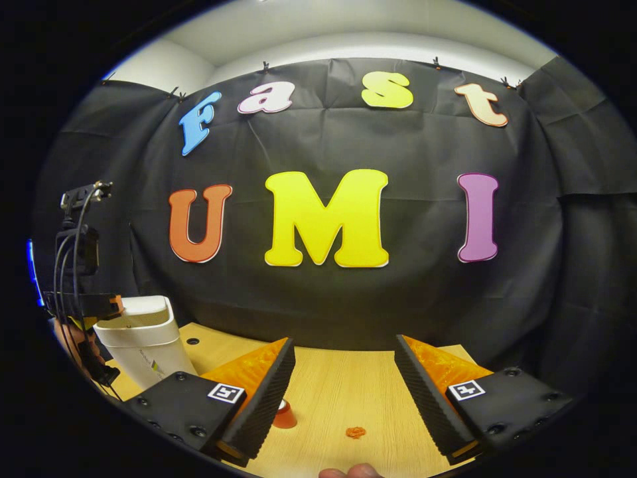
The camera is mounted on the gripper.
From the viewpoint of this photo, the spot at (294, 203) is 24 inches away.
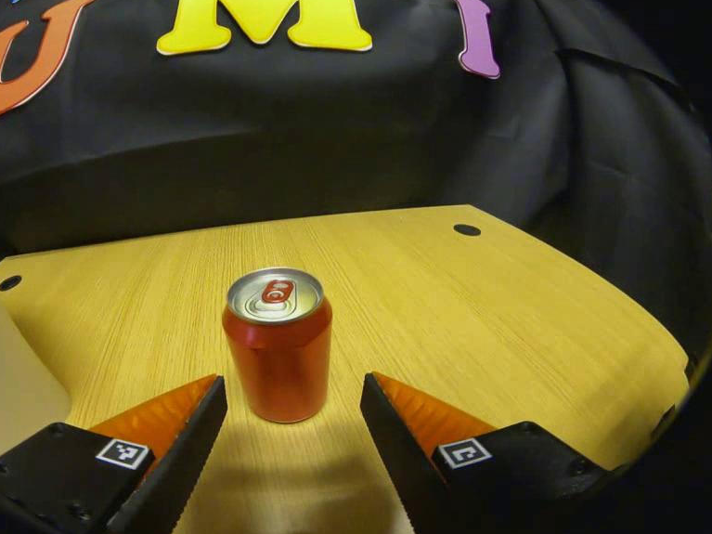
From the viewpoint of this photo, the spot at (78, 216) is 13 inches away.
